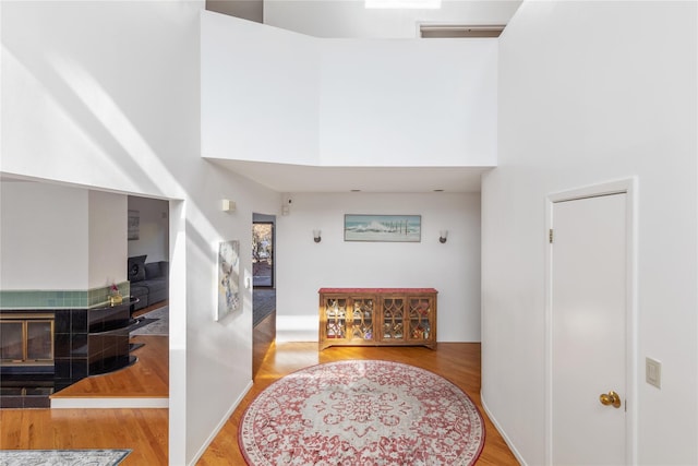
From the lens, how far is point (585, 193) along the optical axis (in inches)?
63.9

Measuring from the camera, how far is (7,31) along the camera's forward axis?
3.75ft

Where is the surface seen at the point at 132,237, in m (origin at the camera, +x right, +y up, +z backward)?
(-5.14, -0.10, -7.37)

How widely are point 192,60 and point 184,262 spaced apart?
154cm

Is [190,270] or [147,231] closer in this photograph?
[190,270]

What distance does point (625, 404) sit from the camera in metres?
1.38

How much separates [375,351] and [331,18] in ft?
14.9

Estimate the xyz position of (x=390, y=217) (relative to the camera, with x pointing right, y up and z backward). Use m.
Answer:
(0.67, 0.24, -4.95)

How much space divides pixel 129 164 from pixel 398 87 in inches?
87.0

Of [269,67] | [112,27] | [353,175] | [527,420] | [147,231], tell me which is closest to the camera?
[112,27]

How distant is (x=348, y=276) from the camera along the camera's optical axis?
4.96m

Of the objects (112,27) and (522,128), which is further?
(522,128)

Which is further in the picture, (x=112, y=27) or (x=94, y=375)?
(x=94, y=375)

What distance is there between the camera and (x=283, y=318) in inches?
195

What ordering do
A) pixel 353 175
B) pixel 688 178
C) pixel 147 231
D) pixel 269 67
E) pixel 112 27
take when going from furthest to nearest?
pixel 147 231 → pixel 353 175 → pixel 269 67 → pixel 112 27 → pixel 688 178

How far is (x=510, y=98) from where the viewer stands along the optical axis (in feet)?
8.27

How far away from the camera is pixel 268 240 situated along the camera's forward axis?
10.1m

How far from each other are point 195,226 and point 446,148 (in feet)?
7.40

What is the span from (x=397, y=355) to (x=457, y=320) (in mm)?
1213

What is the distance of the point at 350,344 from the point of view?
4.61 meters

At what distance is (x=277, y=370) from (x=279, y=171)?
97.9 inches

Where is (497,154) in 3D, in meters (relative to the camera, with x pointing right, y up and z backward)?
(1.35, 0.71, -2.81)

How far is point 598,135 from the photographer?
5.08 ft
